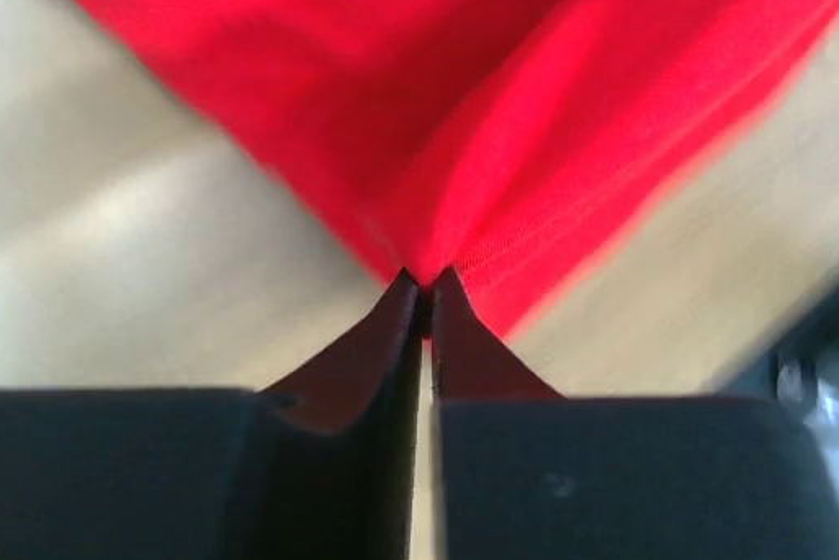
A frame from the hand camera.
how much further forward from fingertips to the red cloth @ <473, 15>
Something like 116 mm.
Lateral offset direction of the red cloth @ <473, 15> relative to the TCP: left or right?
Should be right.
